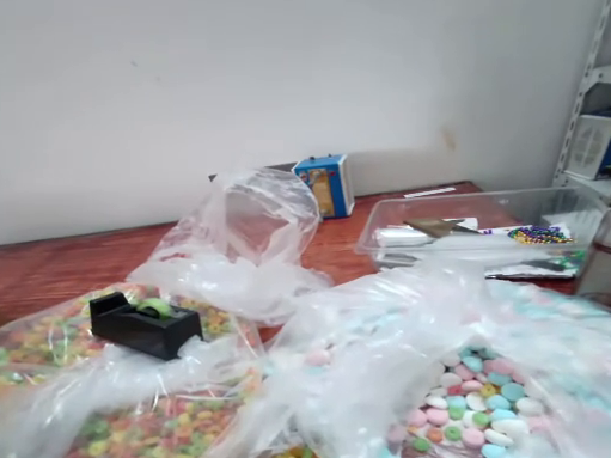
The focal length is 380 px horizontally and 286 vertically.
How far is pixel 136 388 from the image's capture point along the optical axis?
1.211 ft

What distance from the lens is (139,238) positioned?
114.6cm

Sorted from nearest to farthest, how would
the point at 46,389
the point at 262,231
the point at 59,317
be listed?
the point at 46,389 → the point at 59,317 → the point at 262,231

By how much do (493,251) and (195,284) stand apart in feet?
1.556

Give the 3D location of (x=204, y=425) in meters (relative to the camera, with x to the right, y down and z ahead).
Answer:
(-0.107, 0.270, 0.346)

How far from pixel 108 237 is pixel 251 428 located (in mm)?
1047

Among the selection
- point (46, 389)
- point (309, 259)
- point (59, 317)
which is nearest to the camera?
point (46, 389)

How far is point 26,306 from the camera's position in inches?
31.17

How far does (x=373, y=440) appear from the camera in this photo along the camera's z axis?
331 millimetres

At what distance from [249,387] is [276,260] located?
0.304m

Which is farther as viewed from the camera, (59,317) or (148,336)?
(59,317)

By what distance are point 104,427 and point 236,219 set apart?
46.6 centimetres

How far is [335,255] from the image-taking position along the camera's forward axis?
811 mm

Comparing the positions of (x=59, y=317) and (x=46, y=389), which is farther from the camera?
(x=59, y=317)

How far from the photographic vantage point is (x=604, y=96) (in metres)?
1.014

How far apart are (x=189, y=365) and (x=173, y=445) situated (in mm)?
105

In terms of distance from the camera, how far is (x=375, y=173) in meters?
1.180

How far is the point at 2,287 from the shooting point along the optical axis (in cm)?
94.0

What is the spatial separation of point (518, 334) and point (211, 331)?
0.375 meters

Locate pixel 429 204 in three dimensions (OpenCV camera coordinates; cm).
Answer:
(27.3, -6.8, 86.6)

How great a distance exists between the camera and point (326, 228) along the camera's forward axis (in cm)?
98.2

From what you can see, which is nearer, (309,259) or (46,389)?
(46,389)

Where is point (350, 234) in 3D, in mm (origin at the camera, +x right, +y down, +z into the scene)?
(107, 22, 913)
